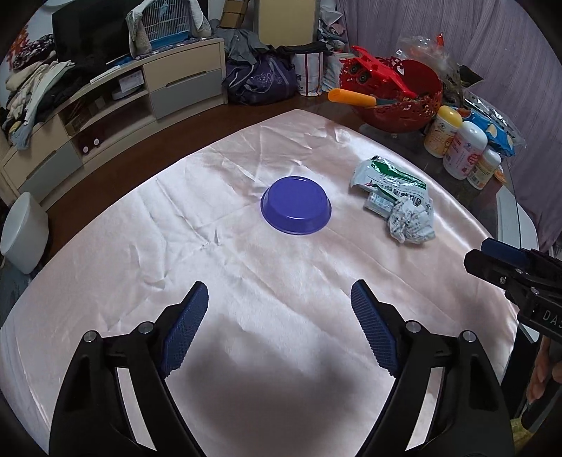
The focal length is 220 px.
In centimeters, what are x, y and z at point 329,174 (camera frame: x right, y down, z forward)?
(6.1, -6.5, 26.5)

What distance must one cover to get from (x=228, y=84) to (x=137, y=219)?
1.235 m

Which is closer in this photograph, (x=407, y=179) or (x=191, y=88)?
(x=407, y=179)

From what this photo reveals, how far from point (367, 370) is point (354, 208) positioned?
17.2 cm

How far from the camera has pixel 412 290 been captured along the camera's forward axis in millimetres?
181

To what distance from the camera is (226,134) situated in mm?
1018

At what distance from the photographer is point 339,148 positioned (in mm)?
293

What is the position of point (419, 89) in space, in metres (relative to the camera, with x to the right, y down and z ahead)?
(0.304, -0.301, 0.334)

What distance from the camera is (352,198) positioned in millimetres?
245

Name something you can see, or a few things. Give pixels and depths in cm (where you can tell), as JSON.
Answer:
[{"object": "upturned purple bowl", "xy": [296, 205], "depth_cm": 21.9}, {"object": "white bin", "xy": [23, 239]}, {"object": "red basket", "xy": [404, 105], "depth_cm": 26.3}, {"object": "pink satin tablecloth", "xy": [147, 253], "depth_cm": 19.3}, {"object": "orange handle", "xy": [351, 96], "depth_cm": 26.6}]

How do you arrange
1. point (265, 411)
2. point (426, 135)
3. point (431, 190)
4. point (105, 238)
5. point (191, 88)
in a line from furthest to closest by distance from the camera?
point (191, 88) → point (426, 135) → point (431, 190) → point (105, 238) → point (265, 411)

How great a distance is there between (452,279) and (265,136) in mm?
323

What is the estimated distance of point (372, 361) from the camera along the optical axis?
14.5 cm

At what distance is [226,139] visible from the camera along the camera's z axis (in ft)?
1.007

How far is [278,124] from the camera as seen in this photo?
33.4 centimetres

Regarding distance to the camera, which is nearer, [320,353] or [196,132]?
[320,353]

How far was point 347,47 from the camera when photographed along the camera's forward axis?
1.262m

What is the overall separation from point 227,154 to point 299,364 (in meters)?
0.265
